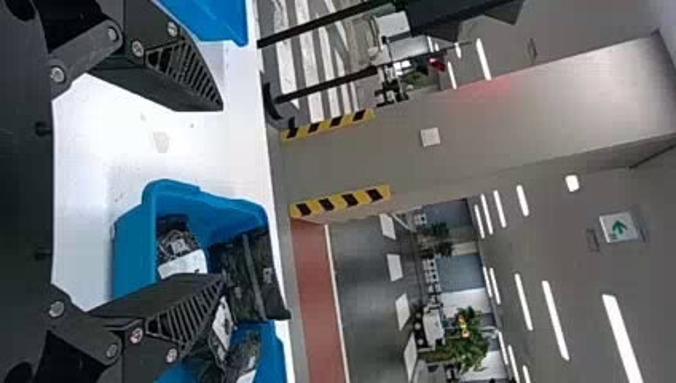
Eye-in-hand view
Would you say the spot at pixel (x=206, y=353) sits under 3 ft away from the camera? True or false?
true
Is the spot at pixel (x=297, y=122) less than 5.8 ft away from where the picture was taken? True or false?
false
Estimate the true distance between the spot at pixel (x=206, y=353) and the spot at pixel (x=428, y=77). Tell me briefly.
Around 28.8 ft, point to point.
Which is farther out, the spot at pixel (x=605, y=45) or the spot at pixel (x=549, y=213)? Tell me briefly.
The spot at pixel (x=549, y=213) sits farther back.
